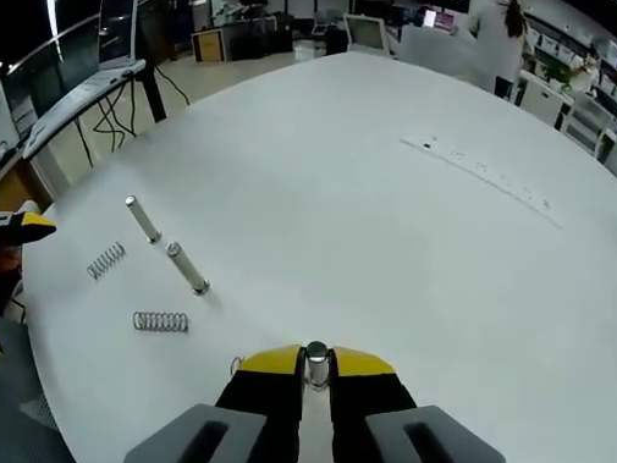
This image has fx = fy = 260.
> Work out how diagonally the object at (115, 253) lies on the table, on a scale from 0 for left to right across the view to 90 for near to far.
approx. 46 deg
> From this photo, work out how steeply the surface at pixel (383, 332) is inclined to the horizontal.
approx. 0 deg
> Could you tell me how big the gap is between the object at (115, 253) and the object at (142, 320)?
approx. 7.8 centimeters
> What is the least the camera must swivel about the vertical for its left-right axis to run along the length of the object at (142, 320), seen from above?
approx. 4 deg
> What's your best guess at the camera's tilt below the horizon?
approx. 50 deg
